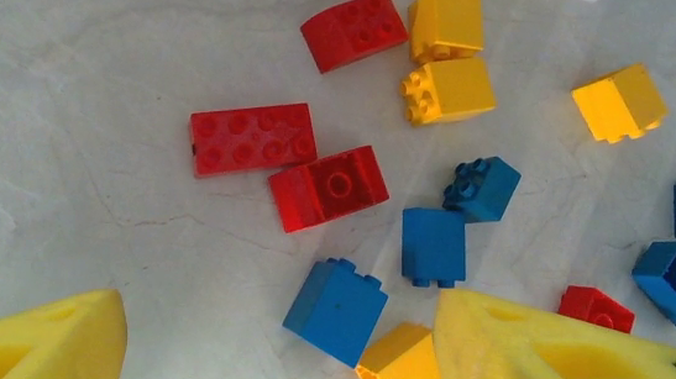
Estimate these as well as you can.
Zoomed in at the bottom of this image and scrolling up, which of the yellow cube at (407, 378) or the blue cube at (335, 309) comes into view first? The yellow cube.
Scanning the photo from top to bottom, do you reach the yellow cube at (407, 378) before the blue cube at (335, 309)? No.
